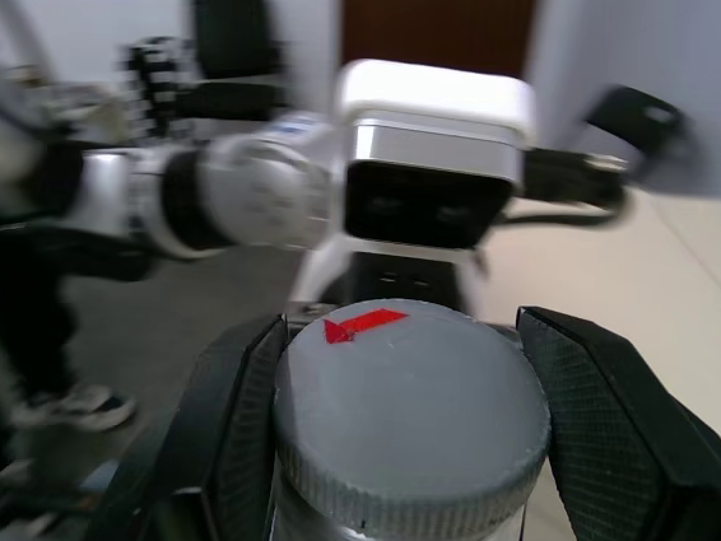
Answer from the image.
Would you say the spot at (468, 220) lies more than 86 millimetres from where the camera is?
yes
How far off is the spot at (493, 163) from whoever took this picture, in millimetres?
119 millimetres
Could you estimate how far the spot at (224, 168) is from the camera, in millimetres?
248 millimetres
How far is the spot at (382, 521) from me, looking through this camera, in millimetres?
68 millimetres
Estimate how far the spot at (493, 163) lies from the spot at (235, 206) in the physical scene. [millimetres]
163 millimetres
